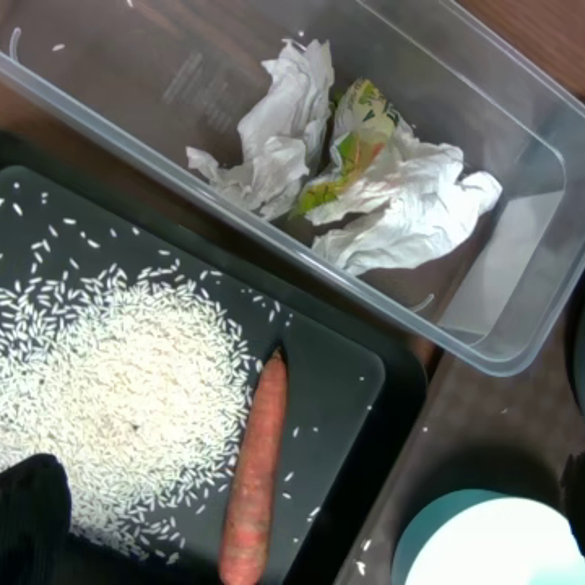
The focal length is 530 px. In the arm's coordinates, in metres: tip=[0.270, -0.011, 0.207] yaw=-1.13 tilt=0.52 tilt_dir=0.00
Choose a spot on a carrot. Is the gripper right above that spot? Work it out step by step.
Carrot: at (249, 514)
Going straight down, the gripper lands at: (222, 355)
Gap right in the image ≈ 0.014 m
Gap up in the image ≈ -0.084 m
Image right, in the arm's axes = (cos(yaw), sin(yaw)) = (cos(-1.13), sin(-1.13)) = (0.427, -0.904)
Image up, in the arm's axes = (-sin(yaw), cos(yaw)) = (0.904, 0.427)
Move = gap right × image right + gap up × image up = 0.014 × (0.427, -0.904) + (-0.084) × (0.904, 0.427) = (-0.070, -0.049) m
Target = tip + move = (0.270, -0.011) + (-0.070, -0.049) = (0.200, -0.060) m
Length of the move = √((-0.070)² + (-0.049)²) = 0.085 m
Lined up (within 0.02 m)? 0.085 ≥ 0.02, so no
